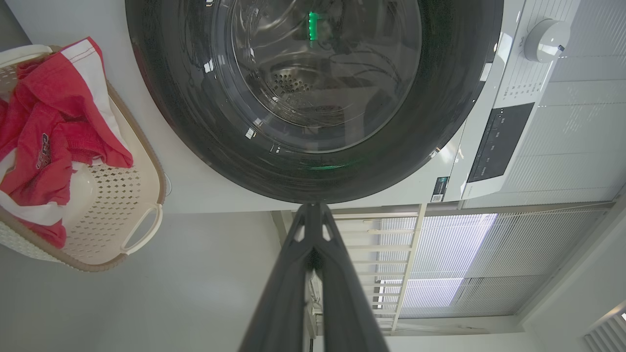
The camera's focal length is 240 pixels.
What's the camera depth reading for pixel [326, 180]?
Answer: around 423 mm
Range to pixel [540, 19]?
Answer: around 296 mm
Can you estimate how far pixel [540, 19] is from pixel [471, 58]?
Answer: around 118 mm
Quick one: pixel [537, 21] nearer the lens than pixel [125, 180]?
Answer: yep
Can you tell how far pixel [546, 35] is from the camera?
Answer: around 304 mm
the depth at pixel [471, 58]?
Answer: around 294 mm
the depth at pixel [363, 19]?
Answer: around 332 mm
